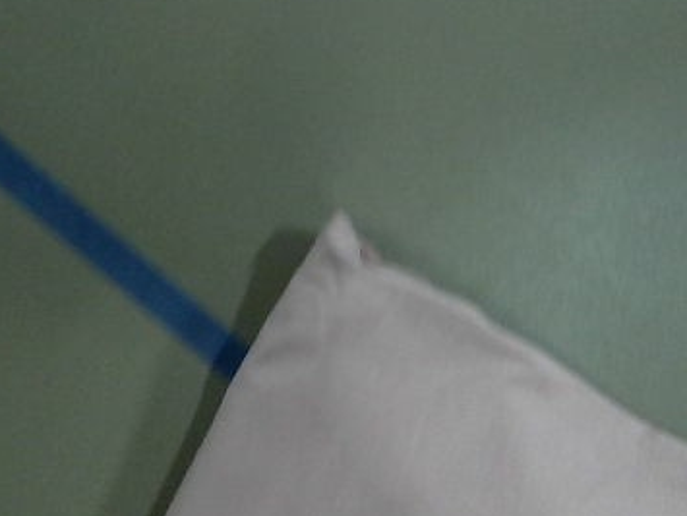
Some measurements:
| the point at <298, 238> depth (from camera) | 10in |
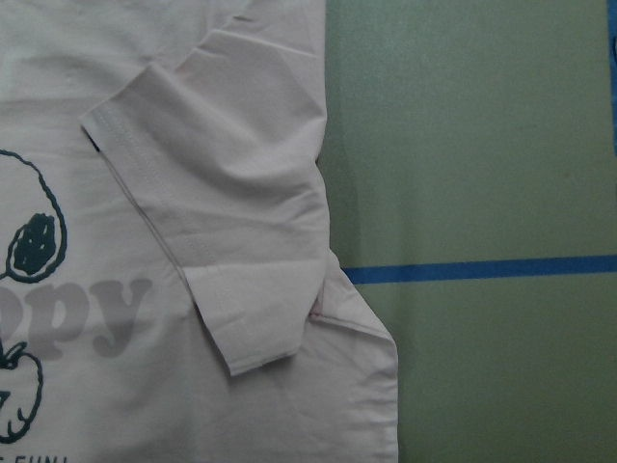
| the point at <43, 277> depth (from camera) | 10in |
